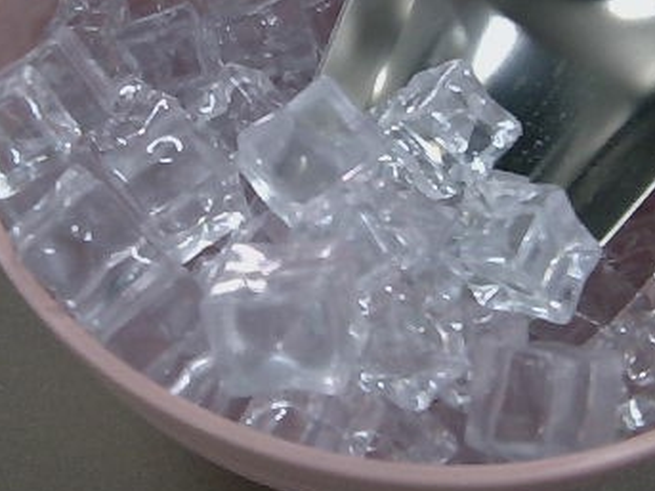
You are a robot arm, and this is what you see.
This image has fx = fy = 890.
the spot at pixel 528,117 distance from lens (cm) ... 22.1
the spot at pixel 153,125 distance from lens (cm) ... 21.3
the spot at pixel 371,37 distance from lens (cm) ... 23.6
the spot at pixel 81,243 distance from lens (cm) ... 19.2
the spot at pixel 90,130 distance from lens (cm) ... 20.7
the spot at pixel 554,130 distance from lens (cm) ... 22.1
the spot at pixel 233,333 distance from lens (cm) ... 18.7
